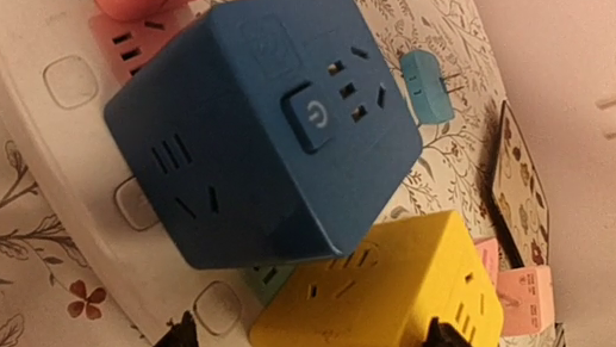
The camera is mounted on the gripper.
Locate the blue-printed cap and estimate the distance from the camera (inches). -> not in view
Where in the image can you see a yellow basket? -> not in this picture
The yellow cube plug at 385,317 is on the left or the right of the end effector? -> right
